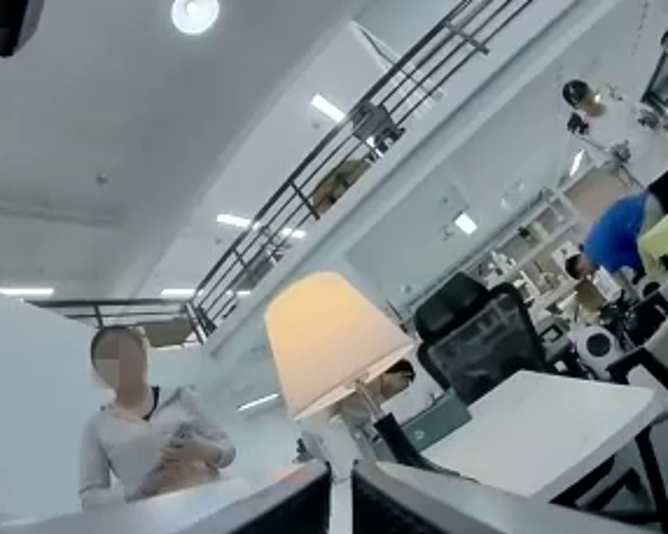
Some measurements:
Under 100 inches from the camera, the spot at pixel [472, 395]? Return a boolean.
True
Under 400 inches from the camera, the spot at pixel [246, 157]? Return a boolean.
True
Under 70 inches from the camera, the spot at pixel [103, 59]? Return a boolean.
False
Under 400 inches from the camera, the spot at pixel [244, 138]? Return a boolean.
True
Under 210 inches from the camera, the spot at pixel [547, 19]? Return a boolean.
True
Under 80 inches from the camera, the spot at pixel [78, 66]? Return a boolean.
False
